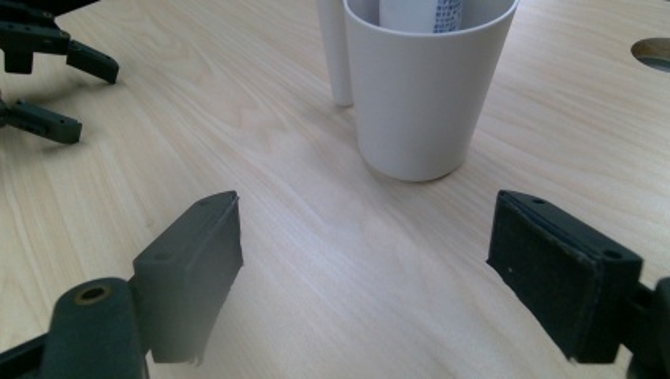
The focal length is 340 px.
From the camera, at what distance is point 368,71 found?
0.158 m

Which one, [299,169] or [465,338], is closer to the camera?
[465,338]

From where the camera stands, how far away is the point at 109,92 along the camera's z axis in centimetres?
31.6

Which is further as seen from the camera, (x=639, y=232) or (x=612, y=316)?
(x=639, y=232)

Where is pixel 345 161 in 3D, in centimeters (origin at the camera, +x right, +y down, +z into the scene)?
(0.7, -1.8, 22.7)

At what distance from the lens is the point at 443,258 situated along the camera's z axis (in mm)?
178

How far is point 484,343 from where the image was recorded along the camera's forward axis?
151mm

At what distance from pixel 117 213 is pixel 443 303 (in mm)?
205

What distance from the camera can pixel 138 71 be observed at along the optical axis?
0.333 meters

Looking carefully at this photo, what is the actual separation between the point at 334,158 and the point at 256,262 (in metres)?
0.085

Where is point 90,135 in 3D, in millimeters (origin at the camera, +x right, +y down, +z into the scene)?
(-199, -44, 278)

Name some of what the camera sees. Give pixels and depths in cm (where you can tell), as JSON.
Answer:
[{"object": "printed tube", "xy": [419, 13]}, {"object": "cylinder", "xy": [335, 48], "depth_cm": 21.5}, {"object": "cup", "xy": [427, 84], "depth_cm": 14.8}]

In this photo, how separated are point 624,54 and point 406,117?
0.736ft

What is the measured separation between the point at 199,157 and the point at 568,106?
0.261 meters

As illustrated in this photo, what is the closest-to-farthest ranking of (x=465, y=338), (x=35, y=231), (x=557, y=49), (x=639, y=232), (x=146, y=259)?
(x=146, y=259), (x=465, y=338), (x=639, y=232), (x=35, y=231), (x=557, y=49)

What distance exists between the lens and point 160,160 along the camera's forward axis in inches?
9.81

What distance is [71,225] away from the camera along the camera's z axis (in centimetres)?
21.9

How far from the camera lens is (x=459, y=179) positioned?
0.208m
